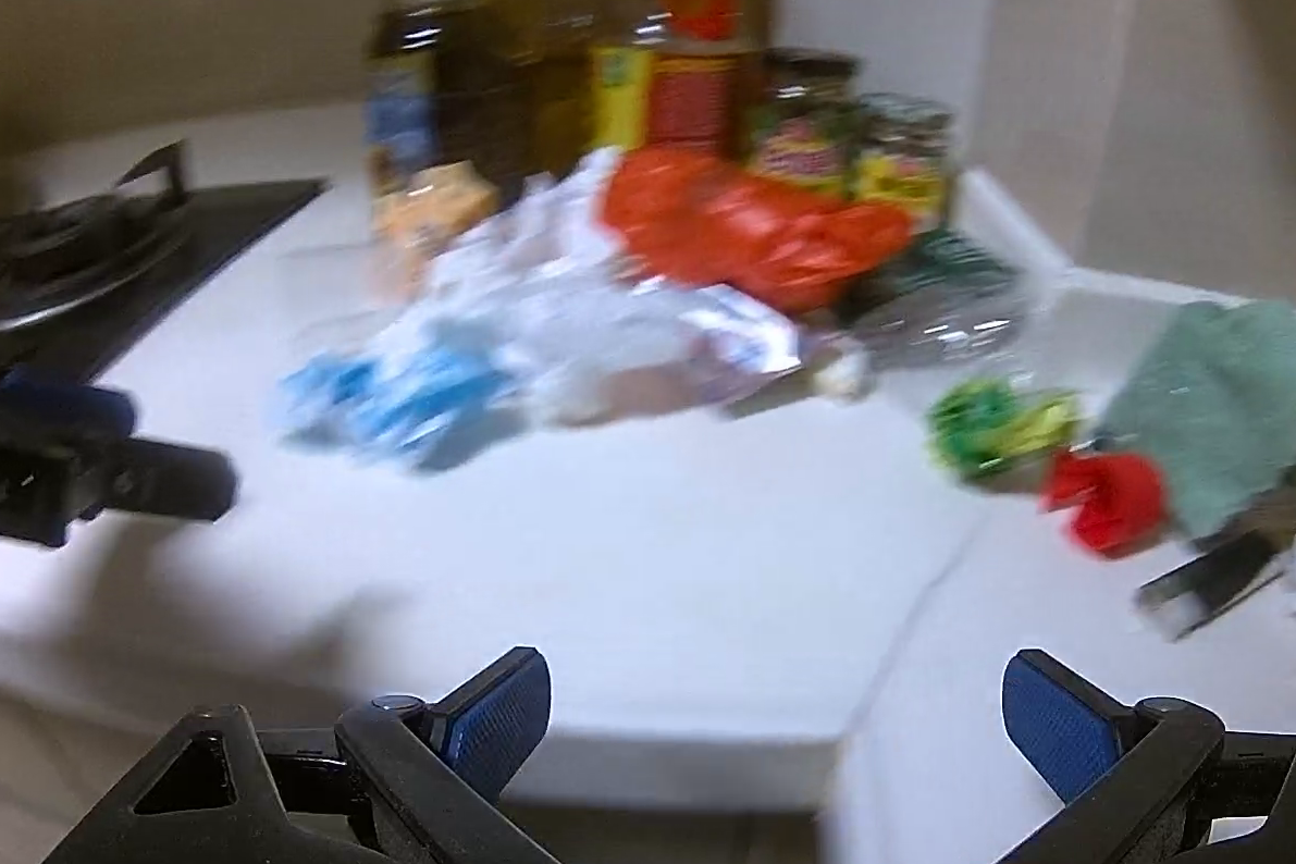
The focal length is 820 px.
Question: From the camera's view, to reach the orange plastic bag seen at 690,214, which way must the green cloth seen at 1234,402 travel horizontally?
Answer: Left

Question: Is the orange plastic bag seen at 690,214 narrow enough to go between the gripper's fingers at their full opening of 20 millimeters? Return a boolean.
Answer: False

